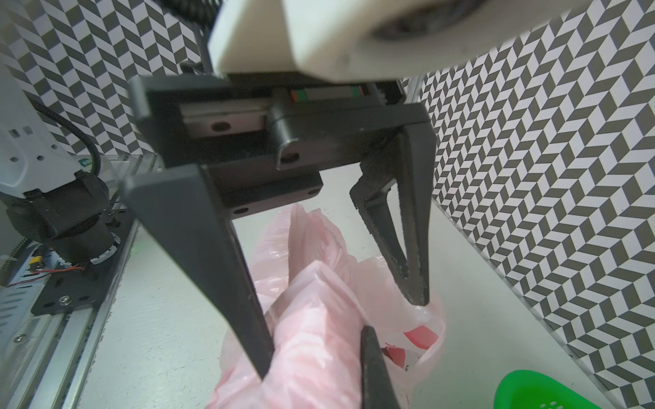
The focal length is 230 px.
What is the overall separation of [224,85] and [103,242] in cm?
48.2

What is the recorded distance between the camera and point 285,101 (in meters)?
0.077

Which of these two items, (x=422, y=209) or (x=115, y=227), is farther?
(x=115, y=227)

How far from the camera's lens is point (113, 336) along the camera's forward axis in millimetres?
314

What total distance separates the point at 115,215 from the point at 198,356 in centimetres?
33.1

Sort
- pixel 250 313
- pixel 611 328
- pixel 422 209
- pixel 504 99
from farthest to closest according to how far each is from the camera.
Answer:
1. pixel 504 99
2. pixel 611 328
3. pixel 422 209
4. pixel 250 313

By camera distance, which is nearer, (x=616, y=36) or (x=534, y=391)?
(x=534, y=391)

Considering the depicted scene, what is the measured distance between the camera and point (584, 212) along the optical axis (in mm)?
395

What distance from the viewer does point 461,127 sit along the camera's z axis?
607 mm

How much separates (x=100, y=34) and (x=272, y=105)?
2.172ft

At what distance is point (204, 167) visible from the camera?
0.069m

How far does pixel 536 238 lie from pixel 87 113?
1.002m

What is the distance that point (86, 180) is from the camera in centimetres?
31.9

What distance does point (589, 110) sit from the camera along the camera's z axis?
379 millimetres

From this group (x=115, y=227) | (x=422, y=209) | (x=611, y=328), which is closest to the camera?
(x=422, y=209)

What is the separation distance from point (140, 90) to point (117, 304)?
435mm

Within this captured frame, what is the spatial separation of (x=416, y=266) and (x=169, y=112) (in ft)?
0.352

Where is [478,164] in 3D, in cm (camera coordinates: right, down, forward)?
(32.2, -11.6, 57.2)

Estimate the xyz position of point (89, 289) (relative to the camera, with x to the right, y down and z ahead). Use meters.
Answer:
(-0.393, 0.107, 0.344)

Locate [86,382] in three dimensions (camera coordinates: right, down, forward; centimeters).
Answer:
(-32.0, 19.1, 27.8)

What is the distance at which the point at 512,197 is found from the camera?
0.503m

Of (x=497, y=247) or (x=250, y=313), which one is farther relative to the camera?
(x=497, y=247)

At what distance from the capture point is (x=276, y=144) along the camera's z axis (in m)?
0.077
